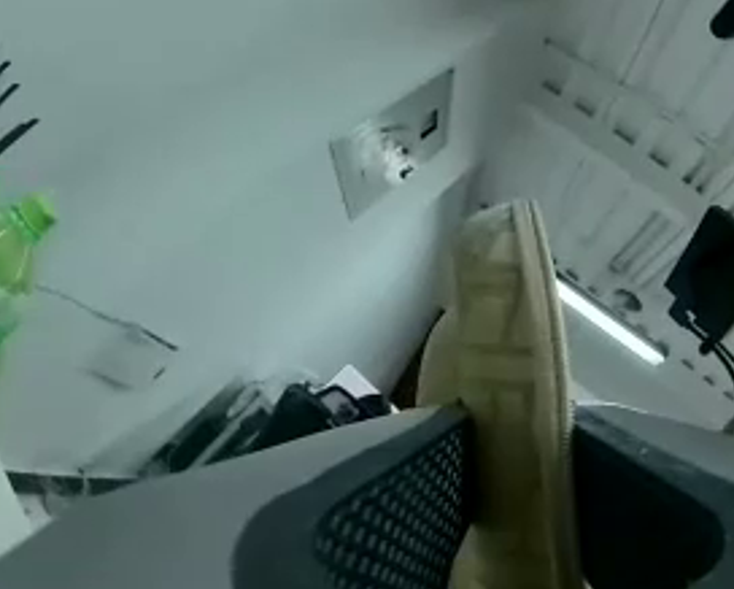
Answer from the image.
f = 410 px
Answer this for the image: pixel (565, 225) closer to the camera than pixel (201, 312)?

no

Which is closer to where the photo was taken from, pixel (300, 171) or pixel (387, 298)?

pixel (300, 171)

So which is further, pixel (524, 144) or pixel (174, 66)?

pixel (524, 144)

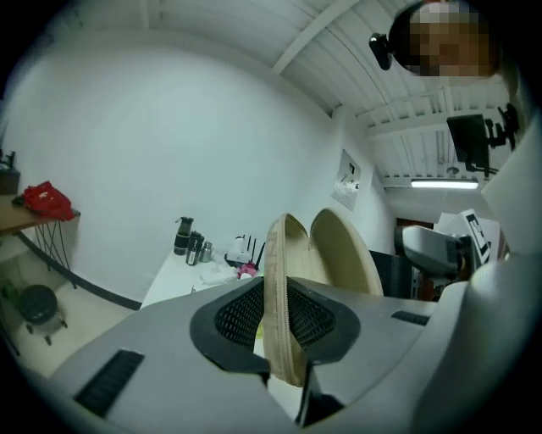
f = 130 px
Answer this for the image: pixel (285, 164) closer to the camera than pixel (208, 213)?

no

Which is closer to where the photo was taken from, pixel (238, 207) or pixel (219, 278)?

pixel (219, 278)

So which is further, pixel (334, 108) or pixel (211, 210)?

pixel (334, 108)

